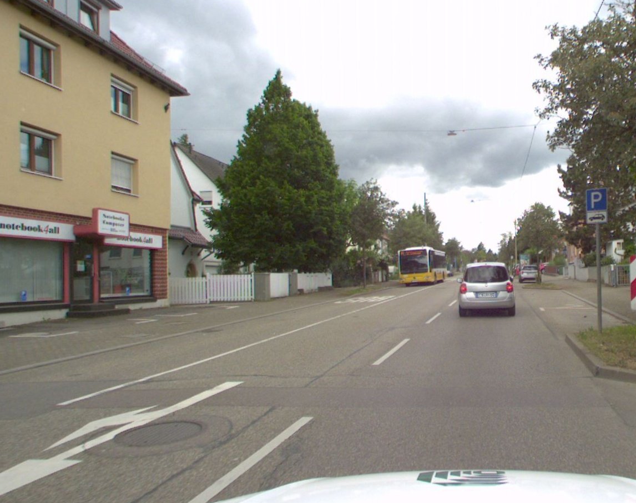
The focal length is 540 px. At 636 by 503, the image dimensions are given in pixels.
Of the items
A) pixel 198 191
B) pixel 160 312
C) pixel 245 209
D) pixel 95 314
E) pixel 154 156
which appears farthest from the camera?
pixel 198 191

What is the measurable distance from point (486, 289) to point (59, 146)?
553 inches

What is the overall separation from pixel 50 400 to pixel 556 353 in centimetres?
709

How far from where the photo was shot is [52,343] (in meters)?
13.5

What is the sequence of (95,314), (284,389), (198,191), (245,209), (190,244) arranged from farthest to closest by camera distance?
1. (198,191)
2. (190,244)
3. (245,209)
4. (95,314)
5. (284,389)

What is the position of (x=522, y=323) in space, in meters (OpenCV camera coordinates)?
(4.92, 1.72, 12.12)

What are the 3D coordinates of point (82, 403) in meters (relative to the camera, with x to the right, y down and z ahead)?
(-2.64, 1.80, 7.28)

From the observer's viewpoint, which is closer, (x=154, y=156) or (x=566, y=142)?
(x=566, y=142)

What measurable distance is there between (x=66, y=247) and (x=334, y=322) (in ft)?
31.8

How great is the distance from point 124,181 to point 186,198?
15.5 m

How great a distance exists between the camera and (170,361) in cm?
1034

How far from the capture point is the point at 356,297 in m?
28.0

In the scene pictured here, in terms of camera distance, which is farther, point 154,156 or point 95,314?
point 154,156

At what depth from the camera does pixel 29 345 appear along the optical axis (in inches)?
526

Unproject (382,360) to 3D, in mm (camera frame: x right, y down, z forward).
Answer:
(1109, 1749, 8767)

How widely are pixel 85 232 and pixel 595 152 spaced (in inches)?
639

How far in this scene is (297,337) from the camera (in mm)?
12543

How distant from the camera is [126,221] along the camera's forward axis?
67.9 ft

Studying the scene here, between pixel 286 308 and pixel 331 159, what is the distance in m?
14.4

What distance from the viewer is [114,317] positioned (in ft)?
63.3

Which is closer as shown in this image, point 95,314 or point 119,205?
point 95,314

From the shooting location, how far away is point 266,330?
14357 millimetres

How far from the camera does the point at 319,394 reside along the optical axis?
6459 millimetres
